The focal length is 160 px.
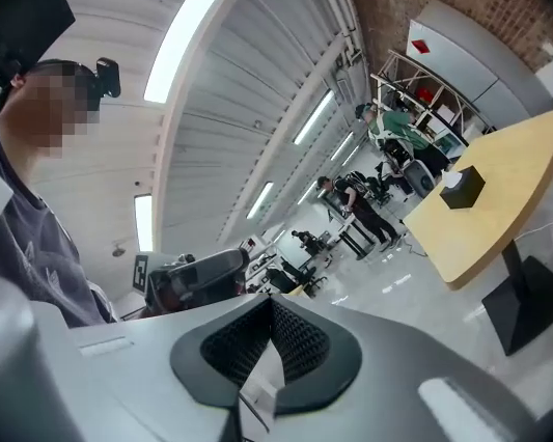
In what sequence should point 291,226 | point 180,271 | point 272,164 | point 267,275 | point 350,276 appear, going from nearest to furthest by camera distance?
1. point 180,271
2. point 350,276
3. point 272,164
4. point 267,275
5. point 291,226

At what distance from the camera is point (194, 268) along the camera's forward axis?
6.88 inches

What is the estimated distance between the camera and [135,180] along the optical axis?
150.0cm

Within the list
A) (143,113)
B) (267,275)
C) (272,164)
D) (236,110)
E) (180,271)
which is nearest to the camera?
(180,271)

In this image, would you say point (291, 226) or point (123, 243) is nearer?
point (123, 243)

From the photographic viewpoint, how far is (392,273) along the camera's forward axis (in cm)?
169.6

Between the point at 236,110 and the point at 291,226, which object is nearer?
the point at 236,110

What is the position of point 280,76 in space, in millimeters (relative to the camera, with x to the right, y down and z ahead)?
(79, -2114, 1805)

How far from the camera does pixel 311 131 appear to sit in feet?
11.680

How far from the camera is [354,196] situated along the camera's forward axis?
2.293 m

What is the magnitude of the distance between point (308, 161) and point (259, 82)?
3.193 metres

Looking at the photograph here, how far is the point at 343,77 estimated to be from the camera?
2291 mm

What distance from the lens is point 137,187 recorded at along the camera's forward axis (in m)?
1.586

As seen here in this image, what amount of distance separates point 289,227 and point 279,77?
4.137 metres

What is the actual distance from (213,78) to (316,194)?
14.421 feet

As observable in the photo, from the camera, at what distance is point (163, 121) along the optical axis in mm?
1282

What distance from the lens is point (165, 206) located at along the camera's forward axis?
219.0cm

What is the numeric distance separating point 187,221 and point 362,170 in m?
5.476

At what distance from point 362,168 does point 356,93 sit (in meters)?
2.564

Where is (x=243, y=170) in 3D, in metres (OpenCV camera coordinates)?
(-0.658, -1.000, 2.998)

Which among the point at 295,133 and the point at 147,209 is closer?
the point at 147,209

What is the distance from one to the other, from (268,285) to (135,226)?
3.377 m

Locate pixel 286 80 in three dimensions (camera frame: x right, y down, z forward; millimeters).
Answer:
(180, -2171, 1938)
